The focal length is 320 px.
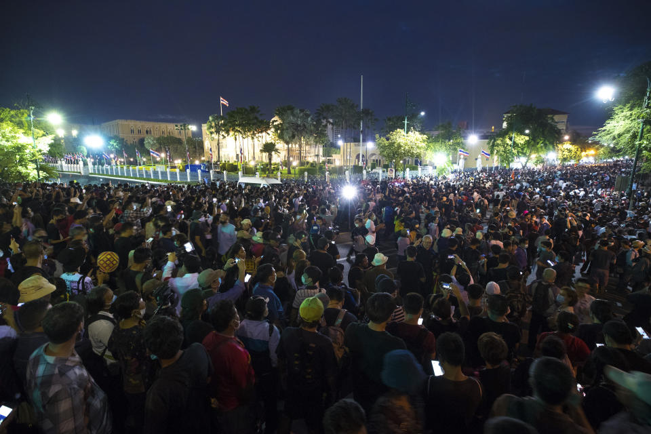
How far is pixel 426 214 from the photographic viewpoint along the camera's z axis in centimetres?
1132

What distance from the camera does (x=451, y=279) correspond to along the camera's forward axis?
4.91m

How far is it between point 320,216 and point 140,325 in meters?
7.58

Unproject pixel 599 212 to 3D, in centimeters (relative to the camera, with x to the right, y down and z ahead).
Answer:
(1123, -18, 1305)

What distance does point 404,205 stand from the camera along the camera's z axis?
12680mm

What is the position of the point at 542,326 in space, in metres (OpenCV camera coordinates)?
(3.61, 1.82, 5.28)

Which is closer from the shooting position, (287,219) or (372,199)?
(287,219)

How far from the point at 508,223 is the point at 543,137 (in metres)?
43.9

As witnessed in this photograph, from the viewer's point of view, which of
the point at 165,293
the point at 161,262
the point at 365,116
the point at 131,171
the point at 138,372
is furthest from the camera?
the point at 365,116

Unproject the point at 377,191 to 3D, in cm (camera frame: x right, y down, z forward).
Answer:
(290, -142, 1778)

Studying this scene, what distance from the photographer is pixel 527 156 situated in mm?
46562

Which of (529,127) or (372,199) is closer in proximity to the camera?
(372,199)

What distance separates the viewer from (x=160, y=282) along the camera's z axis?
411cm

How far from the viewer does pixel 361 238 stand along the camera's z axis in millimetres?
8312

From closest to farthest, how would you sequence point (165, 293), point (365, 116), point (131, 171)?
1. point (165, 293)
2. point (131, 171)
3. point (365, 116)

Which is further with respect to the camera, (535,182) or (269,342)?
(535,182)

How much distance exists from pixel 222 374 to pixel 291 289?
2.41 metres

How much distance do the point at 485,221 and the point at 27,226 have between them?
18349 millimetres

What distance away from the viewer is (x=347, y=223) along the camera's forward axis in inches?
619

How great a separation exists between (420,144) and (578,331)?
31.1 meters

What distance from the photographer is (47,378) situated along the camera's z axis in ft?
7.44

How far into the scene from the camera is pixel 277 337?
3324 millimetres

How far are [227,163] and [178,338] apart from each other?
177 ft
